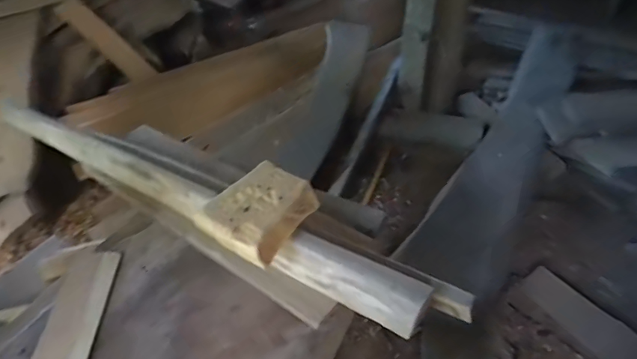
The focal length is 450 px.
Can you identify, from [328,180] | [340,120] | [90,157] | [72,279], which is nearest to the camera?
[72,279]

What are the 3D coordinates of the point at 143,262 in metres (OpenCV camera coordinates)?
(-0.242, 0.115, 0.621)

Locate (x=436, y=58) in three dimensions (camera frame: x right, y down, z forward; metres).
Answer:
(0.539, -0.553, 2.055)

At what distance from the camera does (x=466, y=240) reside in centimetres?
151.1

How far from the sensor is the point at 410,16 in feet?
6.483

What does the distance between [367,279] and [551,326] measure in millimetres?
1061

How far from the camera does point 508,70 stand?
2.162 meters

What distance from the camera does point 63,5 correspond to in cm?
209.3

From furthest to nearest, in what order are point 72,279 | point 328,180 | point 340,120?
1. point 340,120
2. point 328,180
3. point 72,279

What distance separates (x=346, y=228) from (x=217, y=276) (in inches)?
7.65

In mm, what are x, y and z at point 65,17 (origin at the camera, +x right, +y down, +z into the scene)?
(-1161, -742, 2058)

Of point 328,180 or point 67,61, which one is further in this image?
point 67,61

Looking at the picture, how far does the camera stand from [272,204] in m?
0.568

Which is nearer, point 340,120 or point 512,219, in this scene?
point 512,219

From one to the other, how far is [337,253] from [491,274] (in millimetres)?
1135

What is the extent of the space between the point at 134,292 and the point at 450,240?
1166mm

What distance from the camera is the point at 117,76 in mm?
2235

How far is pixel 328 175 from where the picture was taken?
1828 mm

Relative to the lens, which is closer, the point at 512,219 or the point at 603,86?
the point at 512,219

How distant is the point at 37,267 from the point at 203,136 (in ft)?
4.775

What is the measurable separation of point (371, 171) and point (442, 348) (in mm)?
781

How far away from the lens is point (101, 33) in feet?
6.878

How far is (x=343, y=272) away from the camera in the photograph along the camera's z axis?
1.771 ft
